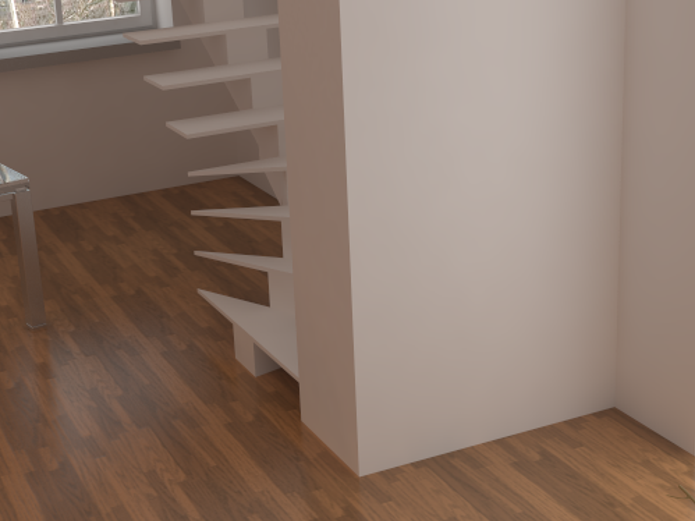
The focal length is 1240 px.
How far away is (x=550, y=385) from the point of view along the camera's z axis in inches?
188

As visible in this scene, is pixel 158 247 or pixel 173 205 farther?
pixel 173 205

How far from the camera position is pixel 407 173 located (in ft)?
13.8

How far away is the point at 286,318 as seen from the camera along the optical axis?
5.43 m

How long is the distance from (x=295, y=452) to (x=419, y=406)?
1.70 feet

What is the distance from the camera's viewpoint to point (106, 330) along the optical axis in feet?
19.2

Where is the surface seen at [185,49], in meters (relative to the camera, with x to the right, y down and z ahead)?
(-1.04, -1.36, 7.86)

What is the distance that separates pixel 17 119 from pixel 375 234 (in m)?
3.98

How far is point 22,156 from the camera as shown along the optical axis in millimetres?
7582

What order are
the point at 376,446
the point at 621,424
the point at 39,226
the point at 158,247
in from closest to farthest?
the point at 376,446
the point at 621,424
the point at 158,247
the point at 39,226

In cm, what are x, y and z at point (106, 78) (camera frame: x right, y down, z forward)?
(-152, -115, 768)

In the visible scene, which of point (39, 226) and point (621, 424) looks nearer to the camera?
point (621, 424)

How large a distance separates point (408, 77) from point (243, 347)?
68.6 inches

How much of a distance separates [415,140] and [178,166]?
4.12 m

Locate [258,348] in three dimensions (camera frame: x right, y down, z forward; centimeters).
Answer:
(-38, 38, 528)

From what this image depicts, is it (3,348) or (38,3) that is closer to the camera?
(3,348)

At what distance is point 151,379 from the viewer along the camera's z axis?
531 cm

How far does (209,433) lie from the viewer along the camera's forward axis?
4.83 metres

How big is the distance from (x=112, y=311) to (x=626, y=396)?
2.55 metres

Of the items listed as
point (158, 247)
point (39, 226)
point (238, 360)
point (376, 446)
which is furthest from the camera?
point (39, 226)

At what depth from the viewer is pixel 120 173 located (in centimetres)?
791

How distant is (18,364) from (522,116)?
8.46 feet

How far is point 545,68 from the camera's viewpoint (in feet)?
14.2
